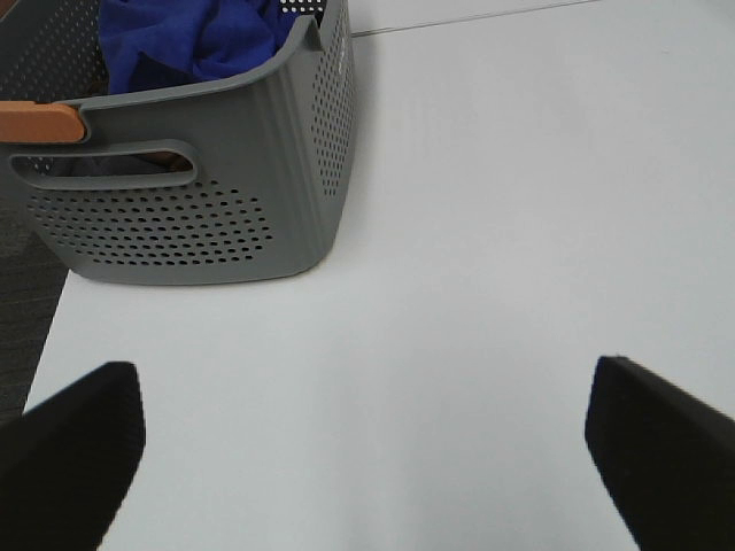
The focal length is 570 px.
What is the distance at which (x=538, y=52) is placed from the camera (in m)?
0.633

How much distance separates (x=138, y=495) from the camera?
365 mm

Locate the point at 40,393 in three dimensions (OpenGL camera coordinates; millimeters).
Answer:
(-239, -105, -421)

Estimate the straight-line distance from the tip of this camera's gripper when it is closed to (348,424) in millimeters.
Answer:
271

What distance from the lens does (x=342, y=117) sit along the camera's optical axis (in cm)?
48.6

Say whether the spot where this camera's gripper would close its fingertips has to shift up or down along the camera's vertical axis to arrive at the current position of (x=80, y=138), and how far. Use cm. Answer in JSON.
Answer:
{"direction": "up", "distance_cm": 9.6}

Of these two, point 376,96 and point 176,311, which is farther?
point 376,96

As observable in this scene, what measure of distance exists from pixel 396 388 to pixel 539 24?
19.22 inches

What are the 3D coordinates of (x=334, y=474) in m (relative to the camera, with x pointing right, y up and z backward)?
(-0.019, -0.141, -0.359)

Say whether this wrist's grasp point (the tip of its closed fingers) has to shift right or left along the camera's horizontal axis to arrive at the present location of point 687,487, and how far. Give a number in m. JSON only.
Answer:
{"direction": "right", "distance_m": 0.051}

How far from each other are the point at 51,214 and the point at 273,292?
0.169 metres

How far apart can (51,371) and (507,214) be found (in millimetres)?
382

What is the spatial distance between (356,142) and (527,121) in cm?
16.9

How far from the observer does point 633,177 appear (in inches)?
19.45

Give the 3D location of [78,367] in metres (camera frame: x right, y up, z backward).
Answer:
(-0.216, -0.089, -0.432)

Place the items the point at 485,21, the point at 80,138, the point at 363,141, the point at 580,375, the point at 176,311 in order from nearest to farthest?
the point at 80,138
the point at 580,375
the point at 176,311
the point at 363,141
the point at 485,21

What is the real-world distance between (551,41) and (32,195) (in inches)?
21.29

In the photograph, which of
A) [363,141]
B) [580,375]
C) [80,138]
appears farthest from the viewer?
[363,141]

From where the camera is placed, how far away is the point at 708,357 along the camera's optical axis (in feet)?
1.247

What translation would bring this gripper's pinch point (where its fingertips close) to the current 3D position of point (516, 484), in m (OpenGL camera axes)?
(0.090, -0.109, -0.221)

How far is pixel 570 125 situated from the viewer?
0.547 meters

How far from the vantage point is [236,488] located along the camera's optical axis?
360 millimetres

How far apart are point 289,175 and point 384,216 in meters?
0.136

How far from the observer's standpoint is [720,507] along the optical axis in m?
0.082

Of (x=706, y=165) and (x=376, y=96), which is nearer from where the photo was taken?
(x=706, y=165)

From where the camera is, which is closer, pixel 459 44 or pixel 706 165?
pixel 706 165

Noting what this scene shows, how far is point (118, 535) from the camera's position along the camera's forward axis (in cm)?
35.0
